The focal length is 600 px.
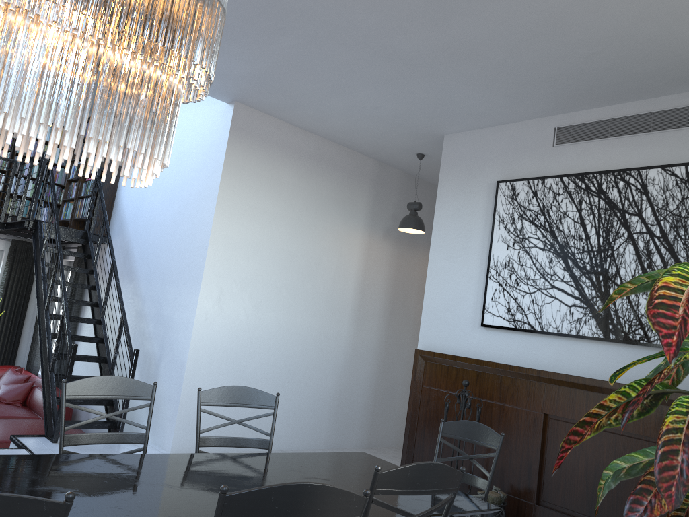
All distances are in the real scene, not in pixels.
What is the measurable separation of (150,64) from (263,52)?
2.83 metres

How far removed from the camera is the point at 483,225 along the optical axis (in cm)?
529

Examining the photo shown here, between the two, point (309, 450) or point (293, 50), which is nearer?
point (293, 50)

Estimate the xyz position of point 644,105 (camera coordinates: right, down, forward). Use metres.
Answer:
(2.24, -0.96, 4.45)

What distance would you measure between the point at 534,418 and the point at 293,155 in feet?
11.3

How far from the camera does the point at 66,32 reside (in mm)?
1763

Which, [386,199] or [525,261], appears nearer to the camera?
[525,261]

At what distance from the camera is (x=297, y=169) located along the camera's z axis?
6.27 m

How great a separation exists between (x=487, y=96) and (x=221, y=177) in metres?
2.54

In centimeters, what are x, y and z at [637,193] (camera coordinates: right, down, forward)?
(212, -30, 431)

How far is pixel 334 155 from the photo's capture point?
21.7 ft

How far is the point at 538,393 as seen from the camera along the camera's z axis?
454 centimetres

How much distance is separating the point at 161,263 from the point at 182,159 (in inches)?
44.3

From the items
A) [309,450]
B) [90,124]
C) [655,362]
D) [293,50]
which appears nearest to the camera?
[90,124]

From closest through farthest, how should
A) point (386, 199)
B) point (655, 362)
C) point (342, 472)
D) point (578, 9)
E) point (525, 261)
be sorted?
1. point (342, 472)
2. point (578, 9)
3. point (655, 362)
4. point (525, 261)
5. point (386, 199)

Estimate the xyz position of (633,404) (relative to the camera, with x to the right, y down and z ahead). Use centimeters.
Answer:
(128, 75, 264)

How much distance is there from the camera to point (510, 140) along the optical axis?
527 centimetres

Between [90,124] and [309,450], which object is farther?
[309,450]

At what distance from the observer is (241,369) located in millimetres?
5777

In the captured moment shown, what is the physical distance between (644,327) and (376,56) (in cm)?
268

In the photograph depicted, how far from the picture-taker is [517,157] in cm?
518

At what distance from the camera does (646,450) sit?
2.93m

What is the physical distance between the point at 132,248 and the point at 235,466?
4924 millimetres
